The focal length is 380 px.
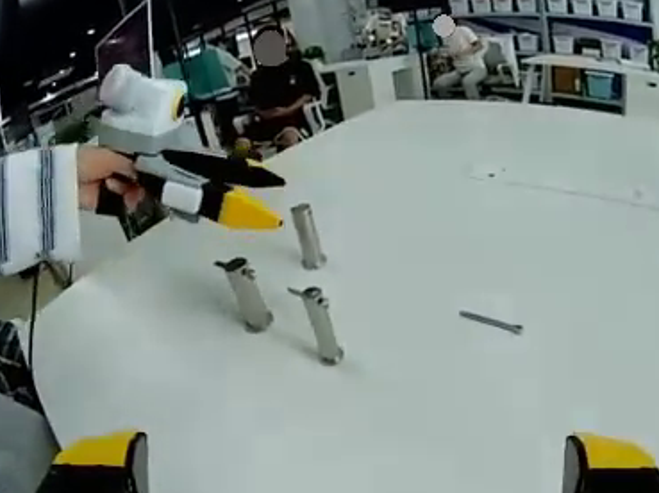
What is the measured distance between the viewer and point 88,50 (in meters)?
4.224

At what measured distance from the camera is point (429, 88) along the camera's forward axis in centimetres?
395.4

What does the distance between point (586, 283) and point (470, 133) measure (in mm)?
514

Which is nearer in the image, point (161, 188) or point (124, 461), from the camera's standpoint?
point (124, 461)

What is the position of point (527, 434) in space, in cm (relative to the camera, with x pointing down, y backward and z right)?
(11.1, -18.3, 11.9)

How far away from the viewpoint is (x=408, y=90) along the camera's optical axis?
3882mm

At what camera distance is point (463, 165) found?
564 mm

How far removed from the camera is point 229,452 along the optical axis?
21.7cm

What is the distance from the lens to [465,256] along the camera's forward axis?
354 mm

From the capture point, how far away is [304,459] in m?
0.205

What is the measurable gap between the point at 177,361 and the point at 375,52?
4.997m

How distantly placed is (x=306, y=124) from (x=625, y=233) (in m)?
2.419

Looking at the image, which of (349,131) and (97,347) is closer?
(97,347)

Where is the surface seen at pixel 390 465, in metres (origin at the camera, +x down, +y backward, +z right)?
(0.126, -0.191, 0.035)

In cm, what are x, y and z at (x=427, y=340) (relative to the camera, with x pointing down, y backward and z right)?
(7.0, -27.1, 7.4)

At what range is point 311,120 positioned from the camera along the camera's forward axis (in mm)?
2555

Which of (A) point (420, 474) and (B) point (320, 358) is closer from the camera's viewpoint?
(A) point (420, 474)

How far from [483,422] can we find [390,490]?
0.071m

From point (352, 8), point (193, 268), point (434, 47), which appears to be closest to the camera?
point (193, 268)

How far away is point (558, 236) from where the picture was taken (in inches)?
13.70

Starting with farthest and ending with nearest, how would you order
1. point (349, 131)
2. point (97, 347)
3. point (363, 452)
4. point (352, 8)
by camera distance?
point (352, 8)
point (349, 131)
point (97, 347)
point (363, 452)

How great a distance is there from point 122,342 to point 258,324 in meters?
0.162

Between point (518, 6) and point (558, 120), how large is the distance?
4.866 metres
